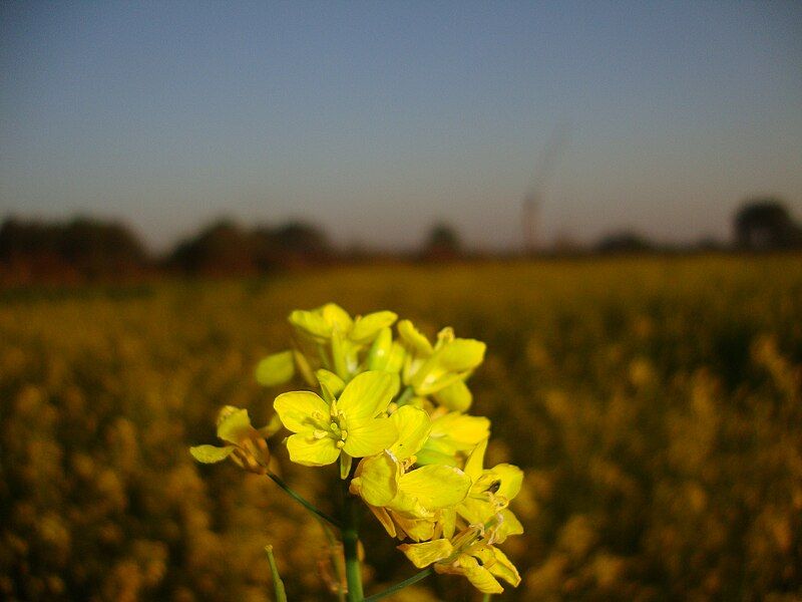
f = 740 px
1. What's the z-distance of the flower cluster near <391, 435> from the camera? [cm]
9.5
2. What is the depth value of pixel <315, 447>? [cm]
10.0
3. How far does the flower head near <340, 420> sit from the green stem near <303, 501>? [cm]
1.4
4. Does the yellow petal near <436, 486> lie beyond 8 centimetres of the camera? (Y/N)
Y
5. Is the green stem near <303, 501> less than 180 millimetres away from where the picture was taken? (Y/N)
Y
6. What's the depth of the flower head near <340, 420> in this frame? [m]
0.101
